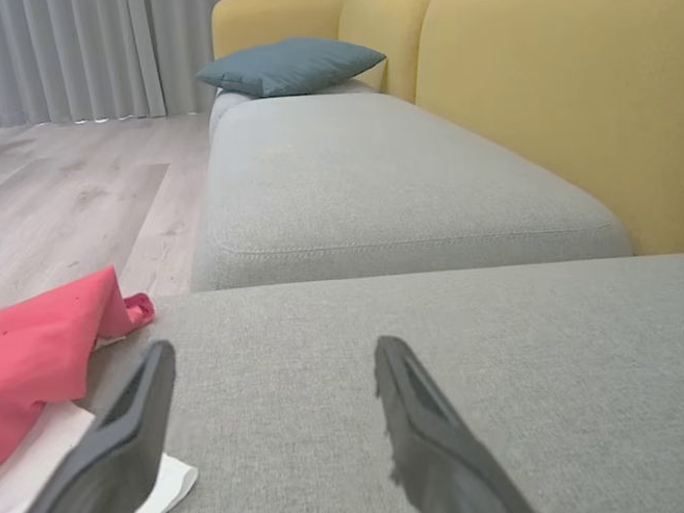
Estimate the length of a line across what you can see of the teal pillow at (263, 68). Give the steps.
Real size ~ 64.8 cm
Endpoints: (196, 75), (384, 58)
Size in the image = sqrt((384 - 196)**2 + (75 - 58)**2) = 189 px
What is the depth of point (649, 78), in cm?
63.4
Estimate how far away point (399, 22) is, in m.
1.57
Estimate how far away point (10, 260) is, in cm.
146.2
